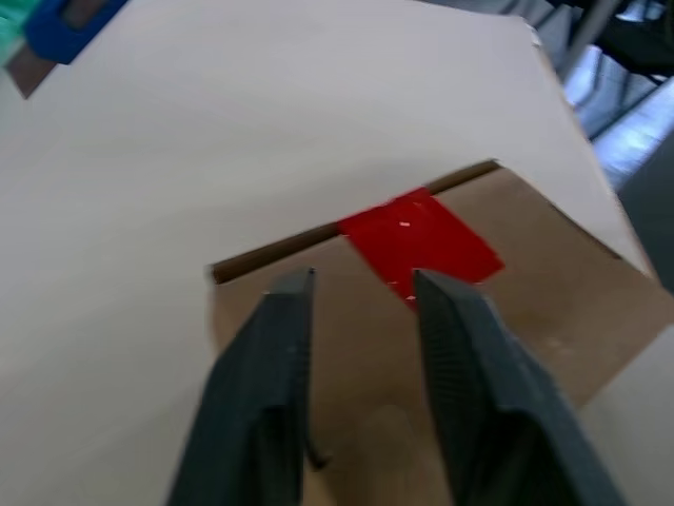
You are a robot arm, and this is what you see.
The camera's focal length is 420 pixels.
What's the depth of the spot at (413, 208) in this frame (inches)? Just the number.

6.9

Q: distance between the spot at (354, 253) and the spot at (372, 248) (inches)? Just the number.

0.4

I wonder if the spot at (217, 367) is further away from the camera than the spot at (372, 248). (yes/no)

no

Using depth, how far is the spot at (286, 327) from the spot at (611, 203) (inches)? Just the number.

12.4

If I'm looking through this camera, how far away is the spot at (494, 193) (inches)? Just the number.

7.5

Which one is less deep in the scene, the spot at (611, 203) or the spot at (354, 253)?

spot at (354, 253)

